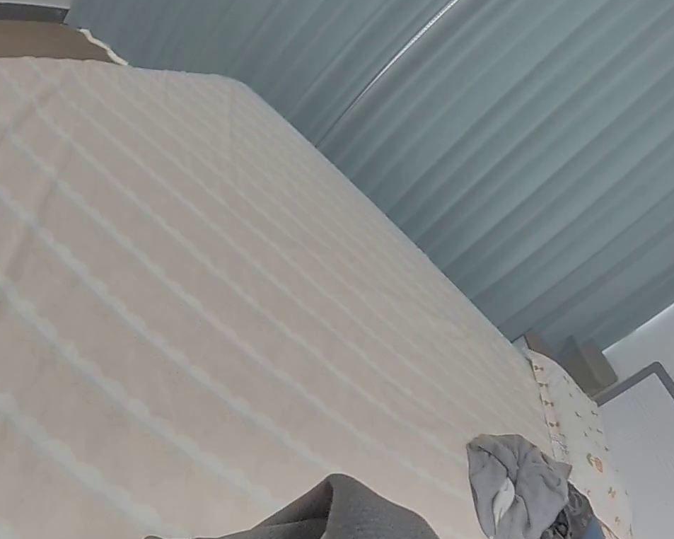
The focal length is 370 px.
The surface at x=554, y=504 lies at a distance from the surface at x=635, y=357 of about 52.6 inches.
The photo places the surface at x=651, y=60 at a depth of 42.4 inches.
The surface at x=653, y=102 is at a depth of 44.5 inches.
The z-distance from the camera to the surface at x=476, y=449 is 23.4 inches.
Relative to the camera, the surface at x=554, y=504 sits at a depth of 19.1 inches.
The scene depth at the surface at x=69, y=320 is 12.2 inches.
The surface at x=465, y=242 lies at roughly 61.9 inches from the camera.
